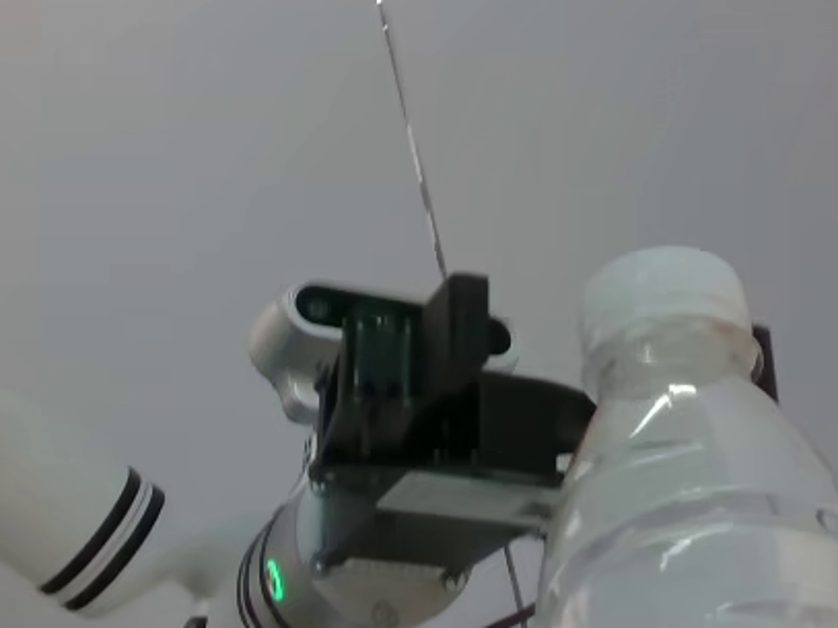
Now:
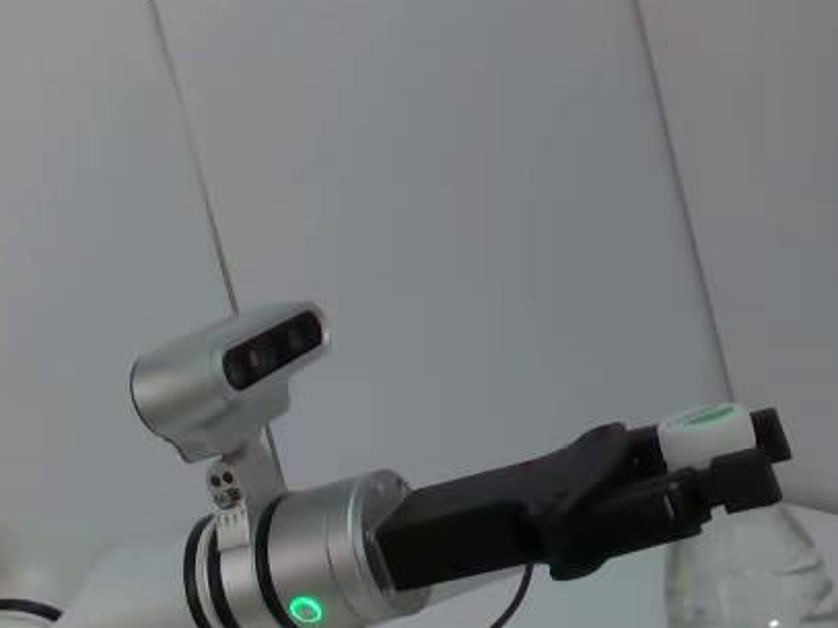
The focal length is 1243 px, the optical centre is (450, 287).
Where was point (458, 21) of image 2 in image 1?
[706, 7]
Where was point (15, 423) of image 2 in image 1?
[232, 419]
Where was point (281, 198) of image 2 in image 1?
[504, 198]
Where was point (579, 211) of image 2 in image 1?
[835, 217]
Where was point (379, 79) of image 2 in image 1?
[616, 71]
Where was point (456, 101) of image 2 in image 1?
[699, 95]
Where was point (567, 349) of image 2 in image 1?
[813, 369]
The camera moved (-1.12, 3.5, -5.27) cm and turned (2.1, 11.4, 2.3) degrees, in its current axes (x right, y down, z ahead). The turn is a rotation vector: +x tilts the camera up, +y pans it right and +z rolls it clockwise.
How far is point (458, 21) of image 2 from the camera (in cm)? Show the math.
In image 1: (706, 7)
Lens distortion: small
With the camera's turn undone = (706, 7) rotated by (-2.1, -11.4, -2.3) degrees = (444, 55)
Parallax in y = 55 - 21 = 34 px
Pixels from centre = 55 - 287 = -232 px
Depth = (focal length * move down - pixels from centre * move ahead) / parallax = (1243 * 3.5 - (-232) * (-5.27)) / 34 = (4350.5 - 1222.64) / 34 = 3127.86 / 34 = 92.0 cm
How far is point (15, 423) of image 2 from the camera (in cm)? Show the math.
In image 1: (232, 419)
Lens distortion: small
With the camera's turn undone = (232, 419) rotated by (-2.1, -11.4, -2.3) degrees = (-31, 489)
Parallax in y = 489 - 423 = 66 px
Pixels from centre = 489 - 287 = 202 px
Depth = (focal length * move down - pixels from centre * move ahead) / parallax = (1243 * 3.5 - 202 * (-5.27)) / 66 = (4350.5 - (-1064.54)) / 66 = 5415.04 / 66 = 82.0 cm
